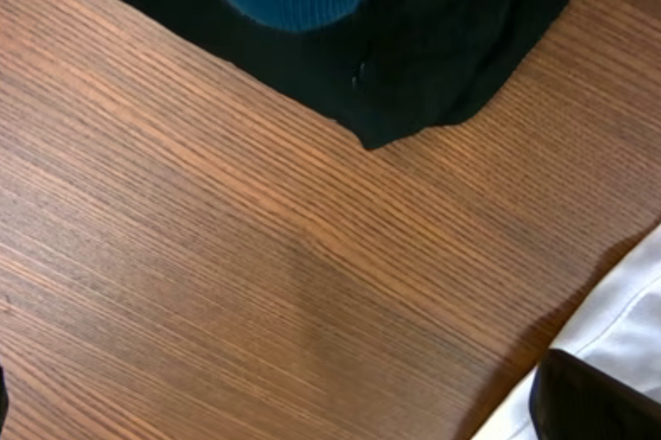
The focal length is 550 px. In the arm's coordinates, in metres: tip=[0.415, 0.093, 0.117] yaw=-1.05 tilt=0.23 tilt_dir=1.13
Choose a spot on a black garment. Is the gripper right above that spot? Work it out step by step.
Black garment: pixel (397, 71)
Where the gripper would land: (312, 184)
Offset right in the image ~ 0.027 m
Offset up in the image ~ 0.047 m
Image right, in the arm's axes = (cos(yaw), sin(yaw)) = (cos(-1.05), sin(-1.05)) = (0.498, -0.867)
Image up, in the arm's axes = (-sin(yaw), cos(yaw)) = (0.867, 0.498)
Move = offset right * image right + offset up * image up = 0.027 * (0.498, -0.867) + 0.047 * (0.867, 0.498) = (0.054, 0.000) m
Target = tip + move = (0.415, 0.093) + (0.054, 0.000) = (0.469, 0.093) m
Distance to move = sqrt(0.054**2 + 0.000**2) = 0.054 m
Lined up (within 0.02 m)? 0.054 >= 0.02, so no
